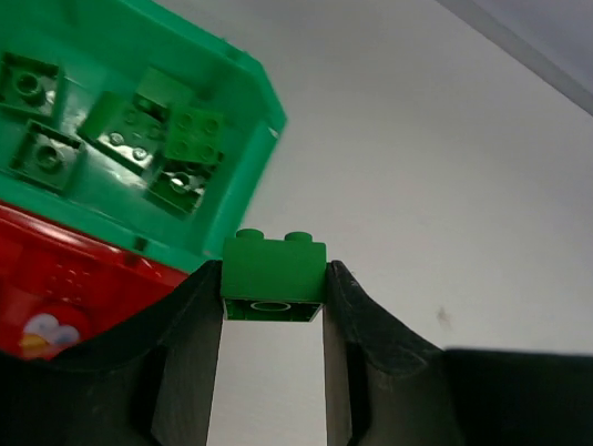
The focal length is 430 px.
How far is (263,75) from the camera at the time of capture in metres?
0.25

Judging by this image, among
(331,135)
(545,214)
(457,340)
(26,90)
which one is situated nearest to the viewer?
(26,90)

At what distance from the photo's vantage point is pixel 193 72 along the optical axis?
0.843 ft

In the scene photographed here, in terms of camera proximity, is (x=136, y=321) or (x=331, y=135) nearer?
(x=136, y=321)

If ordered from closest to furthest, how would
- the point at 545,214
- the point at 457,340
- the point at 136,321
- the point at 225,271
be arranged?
the point at 136,321, the point at 225,271, the point at 457,340, the point at 545,214

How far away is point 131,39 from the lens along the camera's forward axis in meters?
0.24

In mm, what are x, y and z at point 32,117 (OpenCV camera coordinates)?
(-155, -62, 249)

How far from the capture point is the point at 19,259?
25.5 cm

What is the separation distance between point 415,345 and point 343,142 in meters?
0.29

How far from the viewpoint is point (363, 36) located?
14.26 inches

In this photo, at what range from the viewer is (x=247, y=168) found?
275 millimetres

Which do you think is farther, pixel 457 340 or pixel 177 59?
pixel 457 340

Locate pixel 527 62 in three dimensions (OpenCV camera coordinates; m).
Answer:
(0.237, -0.164, 0.446)

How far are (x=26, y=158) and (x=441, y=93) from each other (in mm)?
335

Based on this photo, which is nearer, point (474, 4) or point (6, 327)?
point (6, 327)

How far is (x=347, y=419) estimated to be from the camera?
0.240 ft

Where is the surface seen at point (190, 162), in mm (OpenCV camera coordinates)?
(-66, -37, 266)

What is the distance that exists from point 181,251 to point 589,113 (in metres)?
0.48

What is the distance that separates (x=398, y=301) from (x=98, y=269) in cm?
24.2

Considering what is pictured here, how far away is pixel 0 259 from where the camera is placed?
25.3cm

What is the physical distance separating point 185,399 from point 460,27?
421 millimetres

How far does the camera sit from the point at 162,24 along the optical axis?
22.4 cm

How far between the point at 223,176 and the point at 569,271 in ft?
1.28
